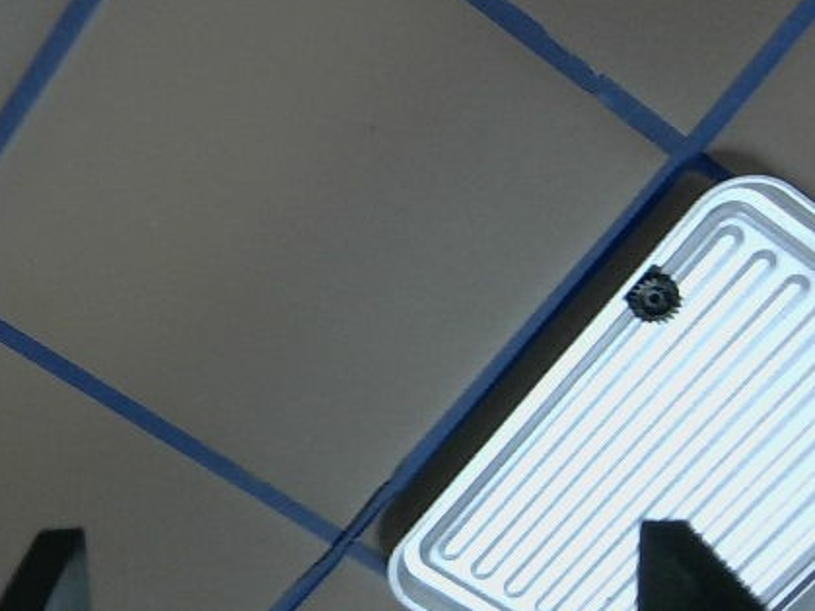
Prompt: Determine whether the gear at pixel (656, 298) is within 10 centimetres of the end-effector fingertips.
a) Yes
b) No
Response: b

